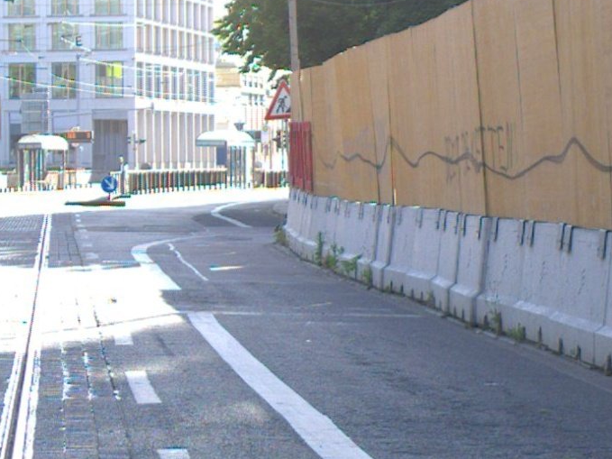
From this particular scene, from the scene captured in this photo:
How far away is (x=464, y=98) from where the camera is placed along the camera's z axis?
3293 cm

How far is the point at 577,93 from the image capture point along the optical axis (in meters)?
25.2

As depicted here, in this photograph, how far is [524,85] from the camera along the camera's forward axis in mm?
28058

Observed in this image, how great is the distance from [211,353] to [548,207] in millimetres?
4438

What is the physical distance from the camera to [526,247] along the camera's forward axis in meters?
28.4

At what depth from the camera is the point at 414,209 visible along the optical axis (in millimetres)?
38398

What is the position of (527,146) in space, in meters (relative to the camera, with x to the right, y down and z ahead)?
(2.00, -0.75, 28.16)

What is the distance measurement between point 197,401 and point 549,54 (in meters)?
8.28

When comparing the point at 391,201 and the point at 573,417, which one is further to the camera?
the point at 391,201

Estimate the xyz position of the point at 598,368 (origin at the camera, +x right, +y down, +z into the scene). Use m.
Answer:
(2.18, 1.03, 23.26)

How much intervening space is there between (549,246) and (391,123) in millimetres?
12905

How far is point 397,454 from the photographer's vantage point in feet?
52.0

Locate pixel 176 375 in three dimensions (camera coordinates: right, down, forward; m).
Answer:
(-0.91, 1.01, 21.60)

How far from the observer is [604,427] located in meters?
18.0

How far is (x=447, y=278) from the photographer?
111 ft

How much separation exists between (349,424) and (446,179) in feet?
58.1

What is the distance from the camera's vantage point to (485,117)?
101ft

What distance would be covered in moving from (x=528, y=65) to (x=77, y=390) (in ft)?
28.9

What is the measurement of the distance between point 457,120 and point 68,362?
1138 cm
